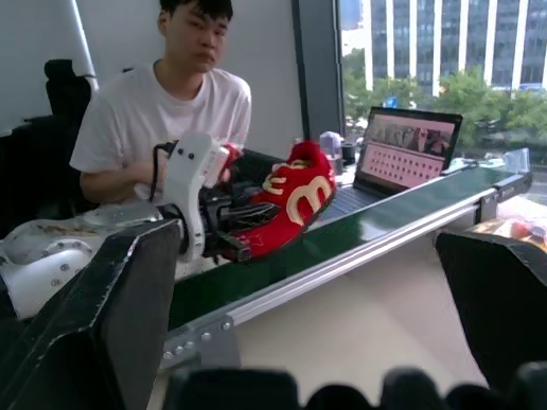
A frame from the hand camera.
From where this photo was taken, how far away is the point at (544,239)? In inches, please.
13.8 in.
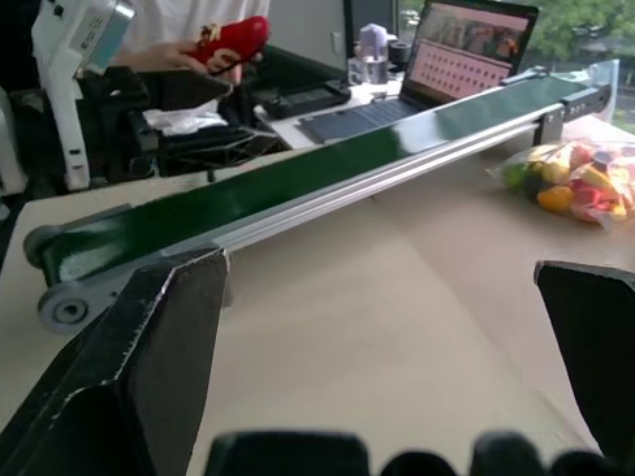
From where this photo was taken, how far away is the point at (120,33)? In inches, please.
11.5 in.
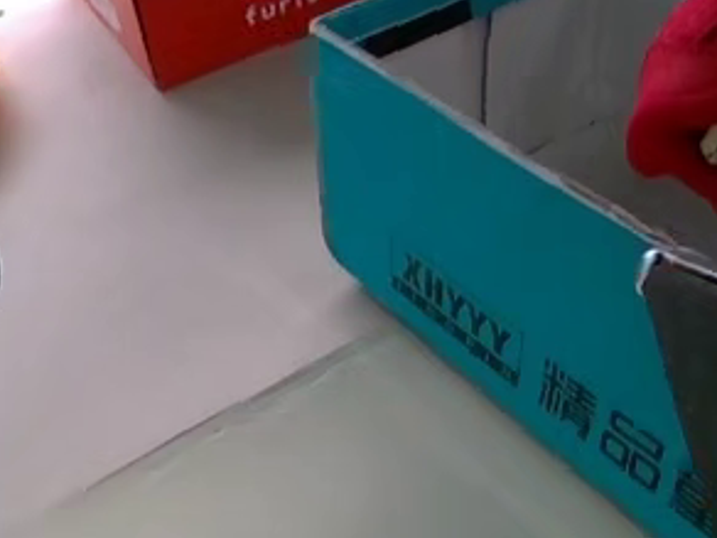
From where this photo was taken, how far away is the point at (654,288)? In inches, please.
4.2 in.
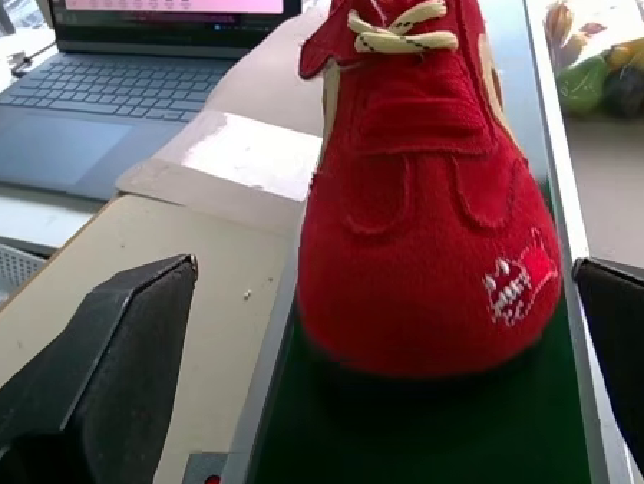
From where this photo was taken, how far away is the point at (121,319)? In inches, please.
2.9 in.
